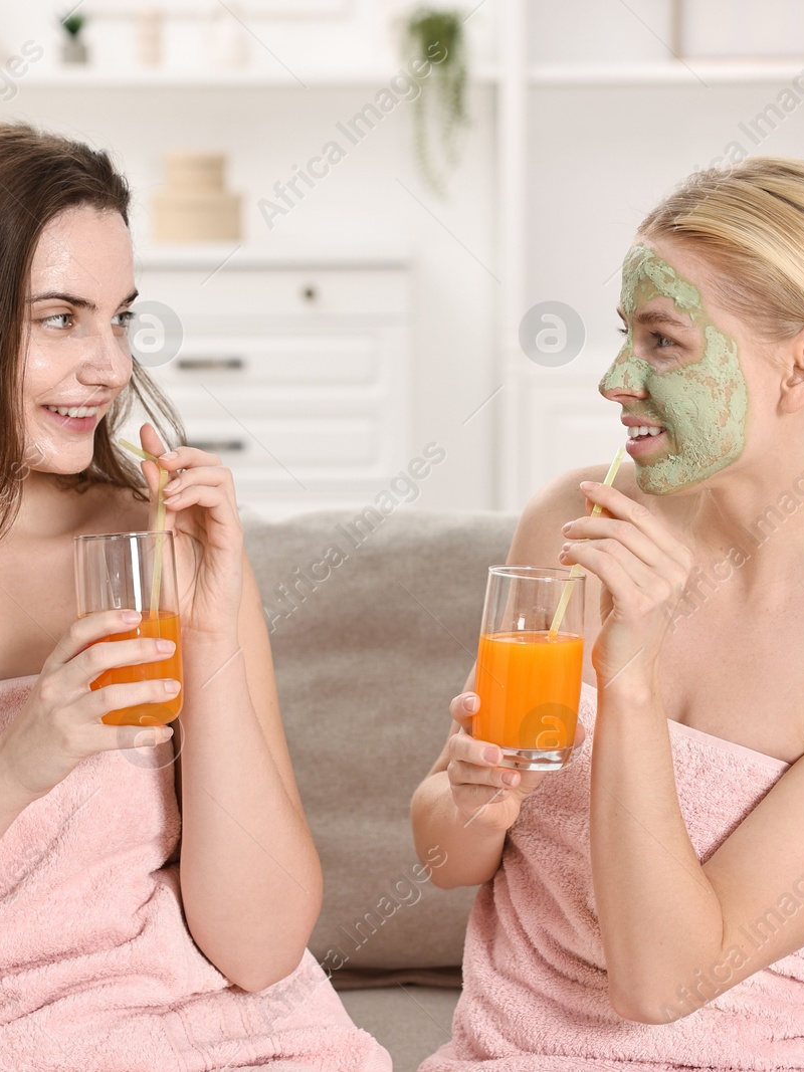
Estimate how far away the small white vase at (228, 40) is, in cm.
459.4
